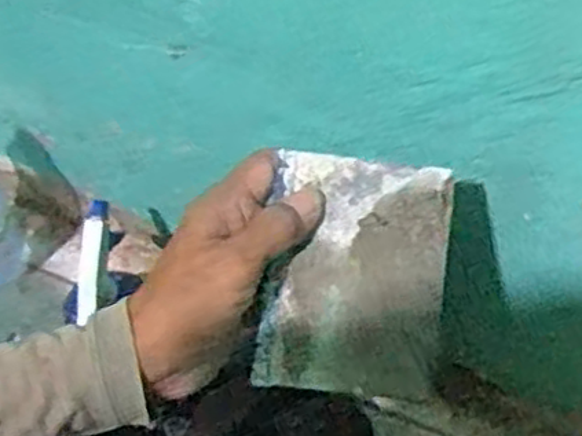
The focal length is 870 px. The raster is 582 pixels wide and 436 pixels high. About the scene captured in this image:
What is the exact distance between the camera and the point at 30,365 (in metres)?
0.390

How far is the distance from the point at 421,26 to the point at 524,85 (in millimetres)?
59

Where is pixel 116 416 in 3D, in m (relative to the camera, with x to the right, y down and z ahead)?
(-0.084, 0.095, 0.415)

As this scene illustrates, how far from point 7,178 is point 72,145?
14.1cm

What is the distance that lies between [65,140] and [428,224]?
0.380m

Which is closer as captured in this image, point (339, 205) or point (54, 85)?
point (339, 205)

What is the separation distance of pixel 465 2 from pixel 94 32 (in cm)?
26.0

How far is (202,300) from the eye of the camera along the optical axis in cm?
39.9

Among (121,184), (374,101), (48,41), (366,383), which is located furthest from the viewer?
(121,184)

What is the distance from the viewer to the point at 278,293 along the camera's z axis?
43.9cm

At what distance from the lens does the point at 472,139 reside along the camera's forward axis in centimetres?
48.3

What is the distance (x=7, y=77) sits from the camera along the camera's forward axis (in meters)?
0.672

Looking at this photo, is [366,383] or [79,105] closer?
[366,383]

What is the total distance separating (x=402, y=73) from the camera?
463mm

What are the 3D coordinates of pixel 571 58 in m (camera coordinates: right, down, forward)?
(0.130, -0.074, 0.407)

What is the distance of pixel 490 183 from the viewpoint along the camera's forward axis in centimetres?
50.7

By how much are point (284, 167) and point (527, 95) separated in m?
0.127

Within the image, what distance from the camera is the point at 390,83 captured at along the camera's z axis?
47.3cm

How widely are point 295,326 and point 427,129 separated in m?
0.139

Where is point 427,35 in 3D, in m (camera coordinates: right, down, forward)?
(0.067, -0.091, 0.433)

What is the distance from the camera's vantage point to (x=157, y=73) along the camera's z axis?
571 millimetres

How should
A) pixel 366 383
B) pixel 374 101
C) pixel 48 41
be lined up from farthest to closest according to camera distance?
pixel 48 41
pixel 374 101
pixel 366 383

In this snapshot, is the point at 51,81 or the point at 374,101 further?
the point at 51,81
